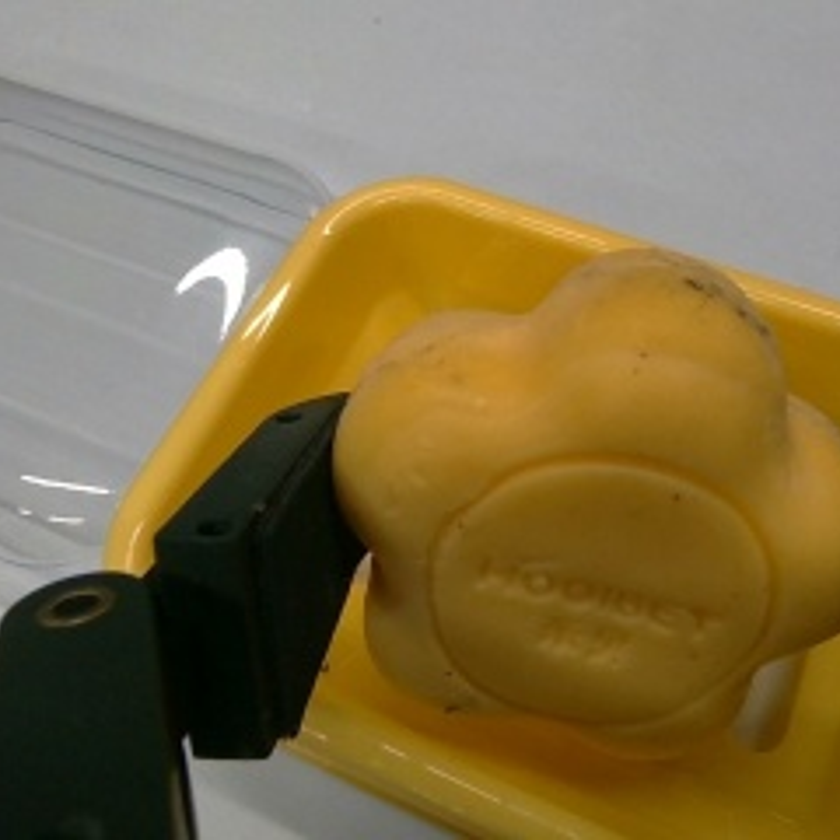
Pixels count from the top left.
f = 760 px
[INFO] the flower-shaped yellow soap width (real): 52 millimetres.
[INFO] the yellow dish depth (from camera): 141 millimetres.
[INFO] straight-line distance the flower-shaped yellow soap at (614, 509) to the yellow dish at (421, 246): 86 millimetres.
